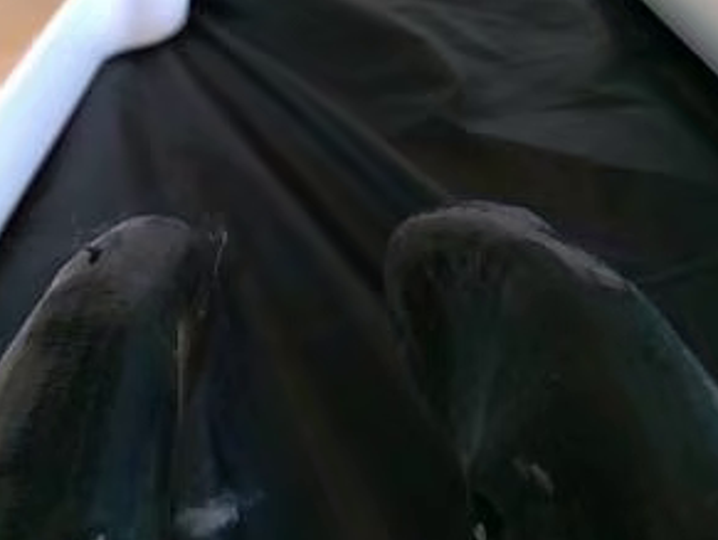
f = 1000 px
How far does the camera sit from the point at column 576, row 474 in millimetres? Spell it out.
sixty-eight millimetres

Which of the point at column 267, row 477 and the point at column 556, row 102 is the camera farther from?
the point at column 556, row 102

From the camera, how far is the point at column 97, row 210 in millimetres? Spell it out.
two hundred three millimetres

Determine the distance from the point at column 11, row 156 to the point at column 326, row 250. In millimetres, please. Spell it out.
sixty-seven millimetres

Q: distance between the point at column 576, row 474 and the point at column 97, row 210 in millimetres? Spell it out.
one hundred fifty-three millimetres

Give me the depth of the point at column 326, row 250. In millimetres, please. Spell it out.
two hundred eight millimetres

